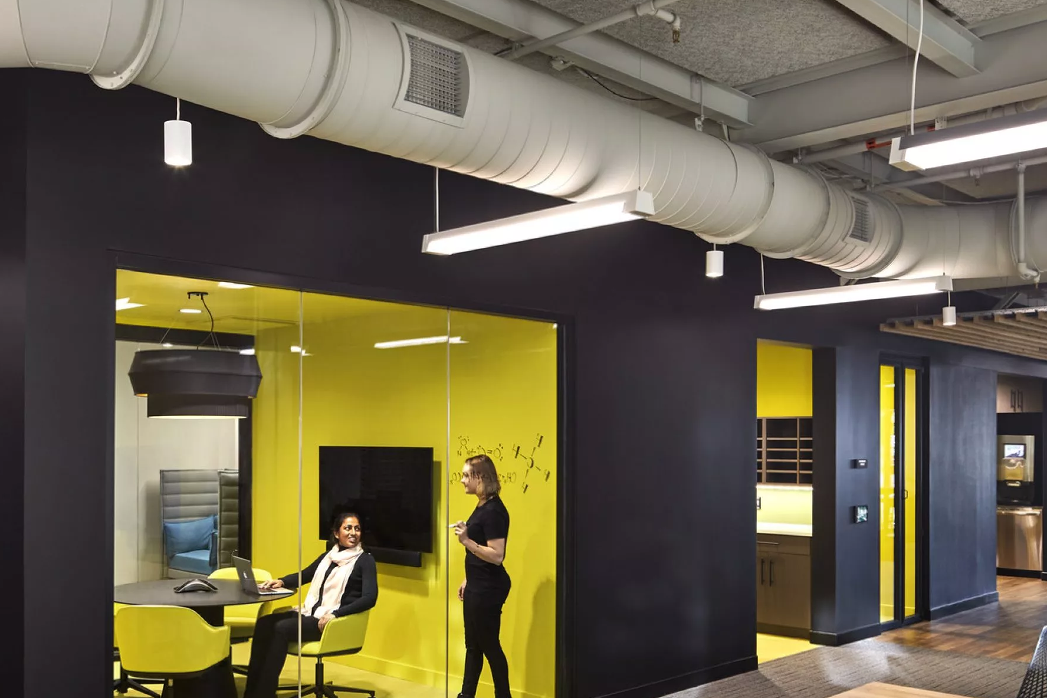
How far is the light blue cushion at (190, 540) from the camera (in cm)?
498.0
